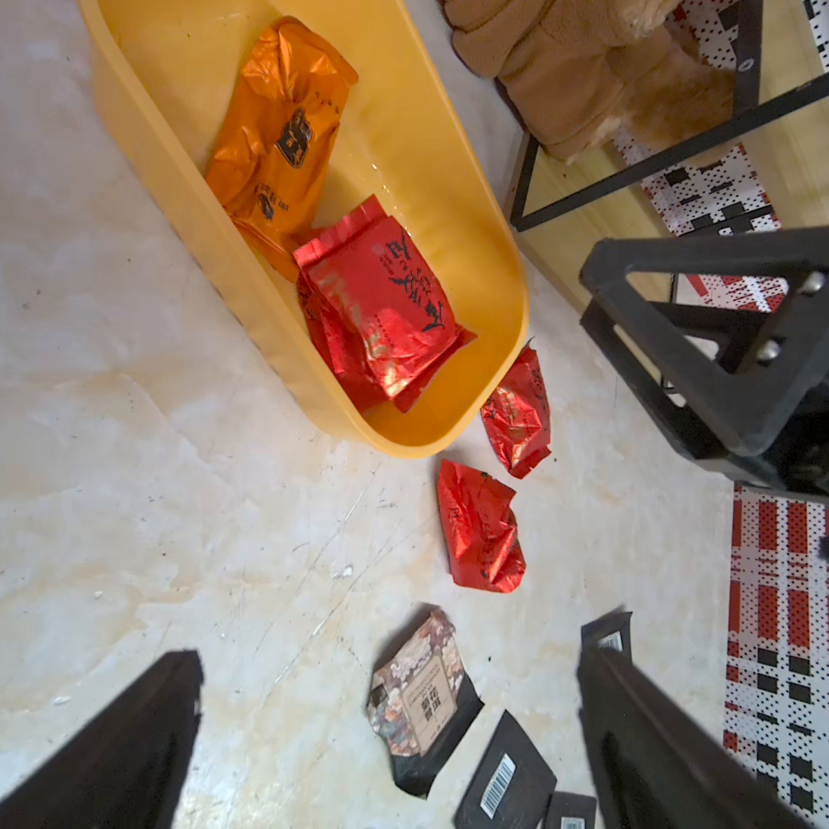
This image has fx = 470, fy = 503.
Which horizontal direction should the orange tea bag near (267, 165) be moved so that it is in the centre of the image, not off to one side? Right
Which way should the gripper move sideways to get away from the smooth glossy yellow plastic tub near (170, 47), left or right? Right
Which vertical direction in the image takes the gripper away from the orange tea bag near (267, 165), down or up? Down
